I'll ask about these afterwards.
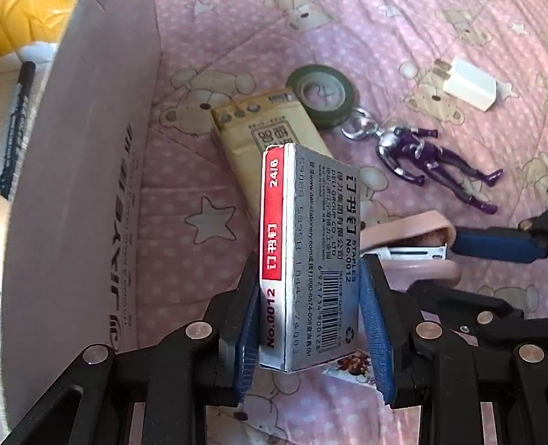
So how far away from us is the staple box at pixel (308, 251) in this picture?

roughly 10.3 centimetres

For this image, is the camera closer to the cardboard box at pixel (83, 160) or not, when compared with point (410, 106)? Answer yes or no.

yes

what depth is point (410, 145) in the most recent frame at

roughly 20.8 centimetres

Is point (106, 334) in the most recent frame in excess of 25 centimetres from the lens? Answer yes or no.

no

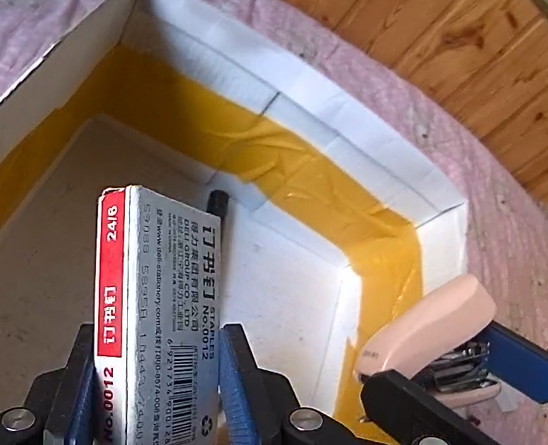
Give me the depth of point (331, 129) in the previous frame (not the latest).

roughly 22.2 centimetres

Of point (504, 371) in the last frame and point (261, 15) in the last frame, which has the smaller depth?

point (504, 371) in the last frame

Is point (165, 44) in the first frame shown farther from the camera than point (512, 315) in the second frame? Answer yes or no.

no

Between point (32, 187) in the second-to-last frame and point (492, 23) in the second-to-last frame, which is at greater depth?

point (492, 23) in the second-to-last frame

